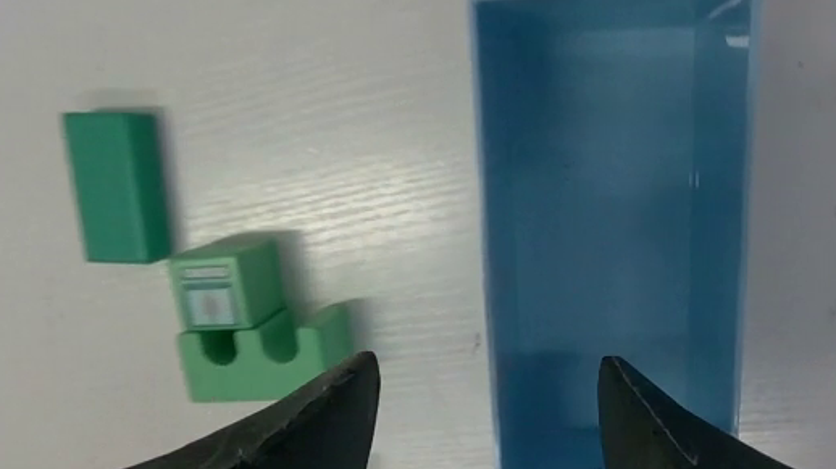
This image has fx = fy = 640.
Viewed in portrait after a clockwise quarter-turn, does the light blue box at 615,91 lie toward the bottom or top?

Bottom

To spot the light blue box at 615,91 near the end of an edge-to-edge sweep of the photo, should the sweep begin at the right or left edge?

Left

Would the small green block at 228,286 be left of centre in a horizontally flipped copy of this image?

No

